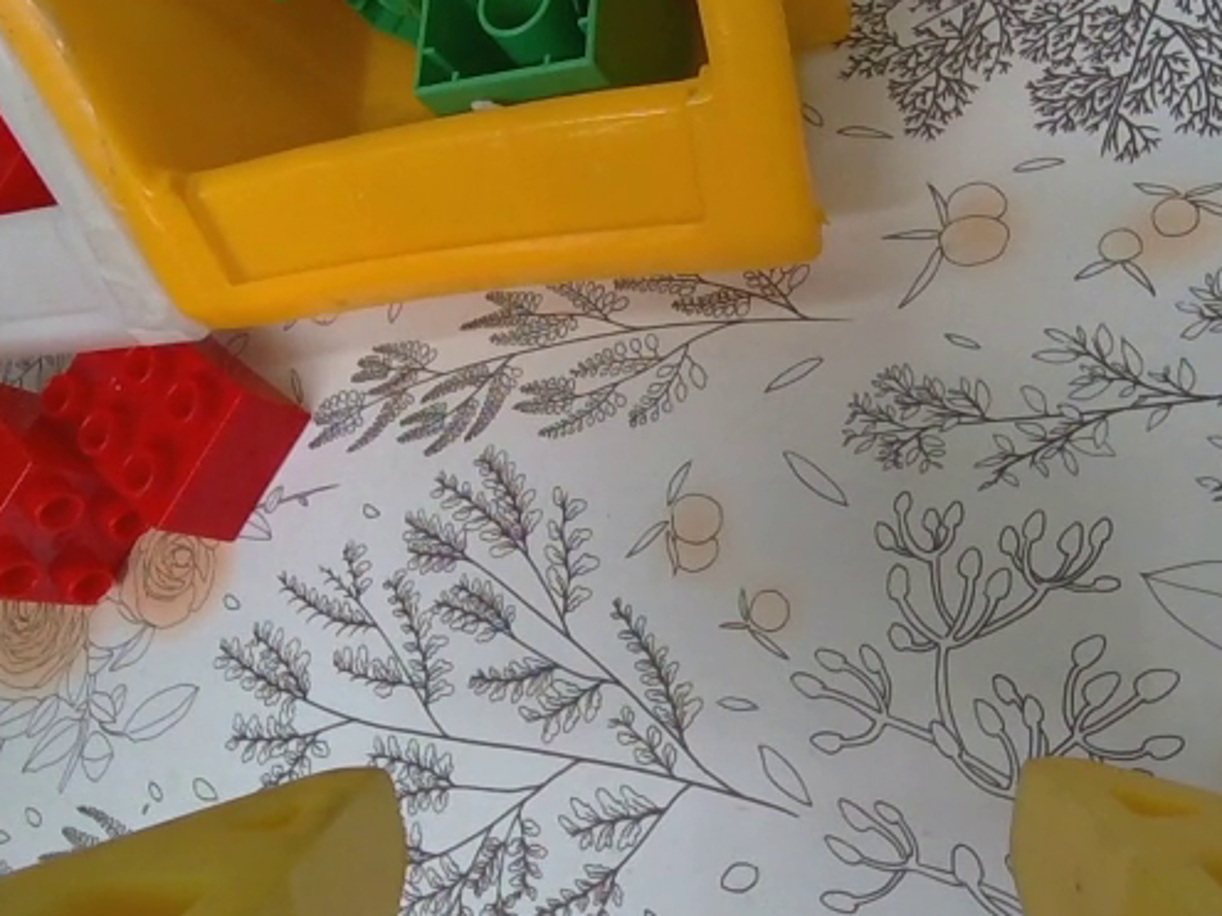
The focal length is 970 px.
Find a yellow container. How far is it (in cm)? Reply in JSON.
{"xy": [253, 132], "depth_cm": 18.0}
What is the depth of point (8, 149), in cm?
22.3
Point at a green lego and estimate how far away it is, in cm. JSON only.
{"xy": [544, 3], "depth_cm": 14.7}
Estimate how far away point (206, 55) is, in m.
0.172
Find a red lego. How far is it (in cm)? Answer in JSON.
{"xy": [181, 428], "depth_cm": 18.7}
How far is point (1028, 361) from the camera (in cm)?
15.3
